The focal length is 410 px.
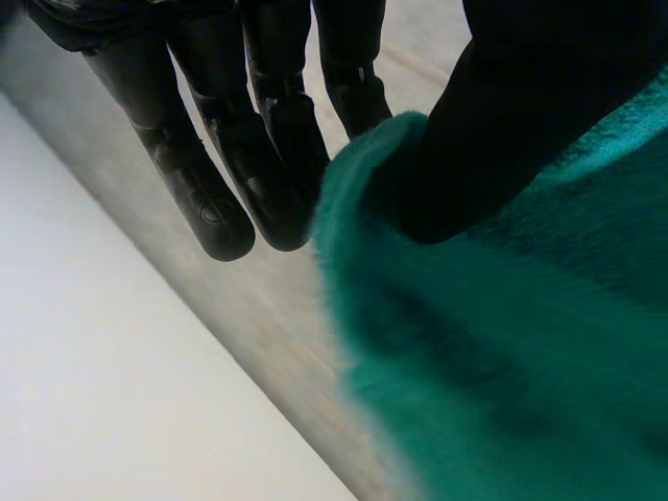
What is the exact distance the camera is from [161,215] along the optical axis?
0.820 m

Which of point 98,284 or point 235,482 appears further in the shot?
point 98,284

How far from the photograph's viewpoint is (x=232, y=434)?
63.7 cm

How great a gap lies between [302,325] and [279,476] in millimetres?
228

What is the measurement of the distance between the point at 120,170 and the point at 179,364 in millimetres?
455

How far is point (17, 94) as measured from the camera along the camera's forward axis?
3.416 ft

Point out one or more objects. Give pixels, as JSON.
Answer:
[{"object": "towel", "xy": [502, 354]}]

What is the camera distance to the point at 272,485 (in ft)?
1.966

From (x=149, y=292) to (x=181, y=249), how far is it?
0.323 ft

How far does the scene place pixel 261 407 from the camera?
678 millimetres

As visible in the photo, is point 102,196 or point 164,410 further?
point 102,196

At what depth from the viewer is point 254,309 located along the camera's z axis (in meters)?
0.712

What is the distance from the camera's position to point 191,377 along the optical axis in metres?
0.684

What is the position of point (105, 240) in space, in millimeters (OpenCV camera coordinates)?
(-462, -27, 821)

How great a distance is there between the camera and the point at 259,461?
24.37 inches

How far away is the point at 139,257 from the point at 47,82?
0.561 m

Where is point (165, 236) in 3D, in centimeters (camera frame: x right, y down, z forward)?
(-33.6, -3.5, 81.0)
